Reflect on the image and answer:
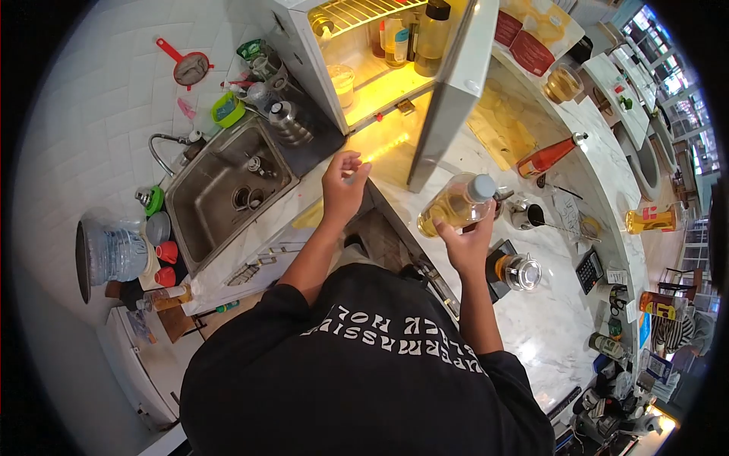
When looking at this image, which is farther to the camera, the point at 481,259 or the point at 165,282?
the point at 165,282

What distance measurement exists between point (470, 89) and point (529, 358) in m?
0.84

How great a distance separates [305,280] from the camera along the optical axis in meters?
0.41

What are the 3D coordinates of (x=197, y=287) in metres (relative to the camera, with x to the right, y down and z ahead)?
(-0.620, 0.181, 0.657)

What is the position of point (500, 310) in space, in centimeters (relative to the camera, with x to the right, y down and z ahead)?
(40.1, 22.6, 61.3)

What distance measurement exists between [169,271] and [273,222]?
1.646ft

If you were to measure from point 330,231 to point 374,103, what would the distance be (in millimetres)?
450

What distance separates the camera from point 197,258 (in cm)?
72.9

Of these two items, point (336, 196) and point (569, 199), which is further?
point (569, 199)

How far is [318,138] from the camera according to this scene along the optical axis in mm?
658

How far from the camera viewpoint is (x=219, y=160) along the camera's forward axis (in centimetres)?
79.9

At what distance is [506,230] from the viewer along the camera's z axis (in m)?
0.62

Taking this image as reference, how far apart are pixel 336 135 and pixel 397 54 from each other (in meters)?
0.33

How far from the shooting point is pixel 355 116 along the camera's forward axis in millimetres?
624

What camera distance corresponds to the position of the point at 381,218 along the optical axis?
1.41 m

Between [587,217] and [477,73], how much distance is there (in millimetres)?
790

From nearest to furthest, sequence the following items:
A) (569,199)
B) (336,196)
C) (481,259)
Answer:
1. (481,259)
2. (336,196)
3. (569,199)

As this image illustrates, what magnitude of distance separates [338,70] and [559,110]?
1.914ft

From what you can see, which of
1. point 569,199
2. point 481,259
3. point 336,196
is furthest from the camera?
point 569,199

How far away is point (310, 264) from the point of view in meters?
0.41

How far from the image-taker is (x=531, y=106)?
52.3cm

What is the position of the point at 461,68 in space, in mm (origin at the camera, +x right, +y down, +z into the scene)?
(90, -165, 172)
